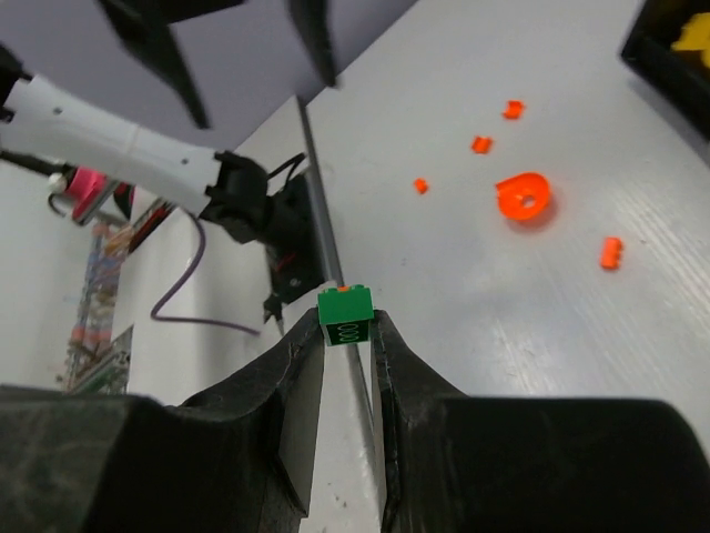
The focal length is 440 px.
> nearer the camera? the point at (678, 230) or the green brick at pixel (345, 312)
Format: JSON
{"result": "green brick at pixel (345, 312)"}
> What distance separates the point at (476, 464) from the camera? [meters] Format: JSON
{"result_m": 0.03}
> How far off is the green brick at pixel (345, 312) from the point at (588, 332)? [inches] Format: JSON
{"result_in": 11}
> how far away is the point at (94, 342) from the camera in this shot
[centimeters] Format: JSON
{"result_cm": 205}
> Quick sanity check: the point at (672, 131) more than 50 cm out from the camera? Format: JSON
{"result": false}
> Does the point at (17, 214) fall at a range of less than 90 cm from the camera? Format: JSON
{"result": false}
